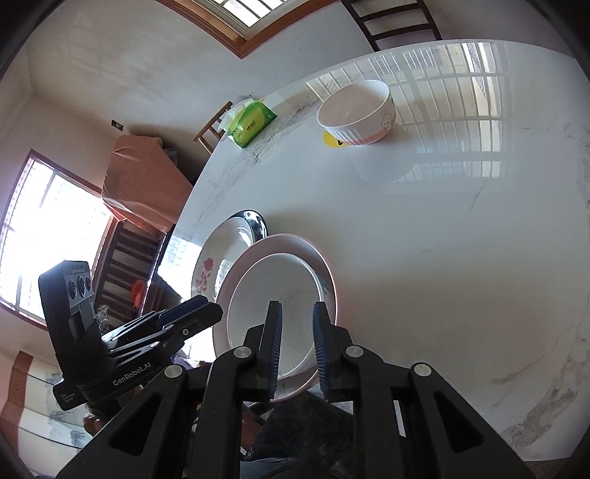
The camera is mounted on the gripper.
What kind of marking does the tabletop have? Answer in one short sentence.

The white tabletop has grey, marble-like veins.

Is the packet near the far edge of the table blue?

No, it's green.

I'd like to know which is nearer the camera: the point near x=356, y=112 or pixel x=384, y=126.

Going with pixel x=384, y=126.

What depth would a depth sensor at the camera report for pixel x=146, y=143?

Roughly 178.1 centimetres from the viewpoint.

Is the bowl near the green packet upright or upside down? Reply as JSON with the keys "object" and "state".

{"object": "bowl", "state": "upright"}

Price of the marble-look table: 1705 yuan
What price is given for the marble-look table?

1705 yuan

